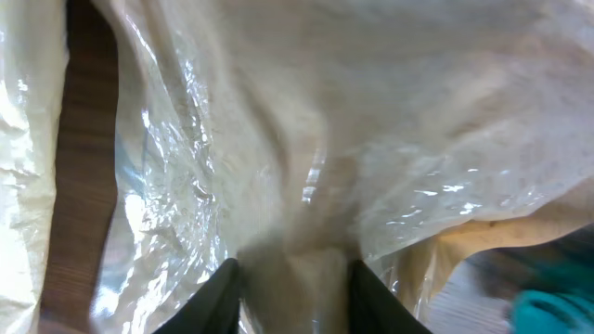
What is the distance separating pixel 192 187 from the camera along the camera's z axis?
103 millimetres

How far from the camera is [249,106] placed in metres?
0.09

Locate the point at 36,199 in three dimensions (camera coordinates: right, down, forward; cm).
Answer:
(-9.1, 1.2, 10.5)

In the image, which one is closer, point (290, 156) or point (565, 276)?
point (290, 156)

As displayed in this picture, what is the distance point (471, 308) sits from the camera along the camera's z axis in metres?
0.13

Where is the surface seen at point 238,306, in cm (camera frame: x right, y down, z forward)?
(-1.6, 4.1, 8.7)

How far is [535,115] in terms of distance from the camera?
0.09m

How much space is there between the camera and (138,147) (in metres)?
0.10

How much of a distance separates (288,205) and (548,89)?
0.09 m

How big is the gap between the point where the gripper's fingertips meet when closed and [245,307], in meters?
0.02

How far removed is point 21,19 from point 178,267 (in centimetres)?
9.0

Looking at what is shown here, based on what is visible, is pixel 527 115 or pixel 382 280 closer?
pixel 527 115

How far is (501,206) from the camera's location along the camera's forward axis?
102 mm

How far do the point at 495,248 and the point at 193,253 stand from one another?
0.12 meters

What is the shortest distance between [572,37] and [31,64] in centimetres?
15.2

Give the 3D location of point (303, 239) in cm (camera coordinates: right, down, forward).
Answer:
(0.3, 2.5, 10.2)

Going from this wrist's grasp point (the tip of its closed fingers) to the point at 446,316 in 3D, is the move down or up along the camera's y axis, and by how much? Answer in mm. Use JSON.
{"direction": "down", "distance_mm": 33}

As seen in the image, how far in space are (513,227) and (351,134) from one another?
0.07 metres

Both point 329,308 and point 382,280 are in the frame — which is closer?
point 329,308

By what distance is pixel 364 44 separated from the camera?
0.278 ft

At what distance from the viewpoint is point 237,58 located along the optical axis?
0.09 meters

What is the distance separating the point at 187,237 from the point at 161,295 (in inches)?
1.28

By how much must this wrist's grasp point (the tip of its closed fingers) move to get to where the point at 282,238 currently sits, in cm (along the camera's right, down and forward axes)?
(-0.4, -1.0, 0.8)

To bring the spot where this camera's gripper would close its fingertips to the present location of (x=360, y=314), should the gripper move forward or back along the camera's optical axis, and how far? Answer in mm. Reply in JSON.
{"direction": "back", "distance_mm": 18}

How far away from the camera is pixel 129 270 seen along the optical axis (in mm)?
120
